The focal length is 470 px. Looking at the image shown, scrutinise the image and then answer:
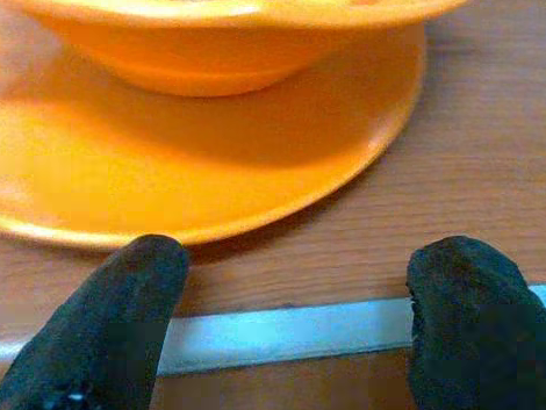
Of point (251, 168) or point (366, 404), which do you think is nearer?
point (366, 404)

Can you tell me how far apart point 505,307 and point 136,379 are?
0.191ft

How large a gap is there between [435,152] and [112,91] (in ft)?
0.36

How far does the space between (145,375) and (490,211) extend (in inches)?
4.57

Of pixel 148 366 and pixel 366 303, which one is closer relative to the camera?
pixel 148 366

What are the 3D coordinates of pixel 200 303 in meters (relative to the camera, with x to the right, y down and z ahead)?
(-0.018, 0.025, 0.115)

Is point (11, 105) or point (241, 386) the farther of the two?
point (11, 105)

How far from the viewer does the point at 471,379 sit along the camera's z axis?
0.243 feet

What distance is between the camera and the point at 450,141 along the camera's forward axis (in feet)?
0.54

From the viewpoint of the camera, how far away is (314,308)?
0.12m

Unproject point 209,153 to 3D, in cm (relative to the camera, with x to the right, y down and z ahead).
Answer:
(-1.9, -1.5, 13.6)

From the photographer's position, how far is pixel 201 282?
118 millimetres

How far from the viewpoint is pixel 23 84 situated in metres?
0.15

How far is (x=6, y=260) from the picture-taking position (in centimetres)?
11.6

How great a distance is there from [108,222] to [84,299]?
4.6 centimetres

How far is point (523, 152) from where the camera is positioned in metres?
0.17

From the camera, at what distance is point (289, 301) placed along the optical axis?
118 millimetres

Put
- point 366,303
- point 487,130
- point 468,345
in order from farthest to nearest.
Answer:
point 487,130
point 366,303
point 468,345

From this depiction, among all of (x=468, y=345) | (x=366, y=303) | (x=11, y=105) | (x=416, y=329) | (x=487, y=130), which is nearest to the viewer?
(x=468, y=345)

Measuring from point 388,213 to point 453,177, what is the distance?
3.1 centimetres

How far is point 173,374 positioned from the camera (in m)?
0.11

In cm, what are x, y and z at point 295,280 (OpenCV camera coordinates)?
(0.6, 2.0, 12.2)

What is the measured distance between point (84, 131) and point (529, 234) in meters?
0.14
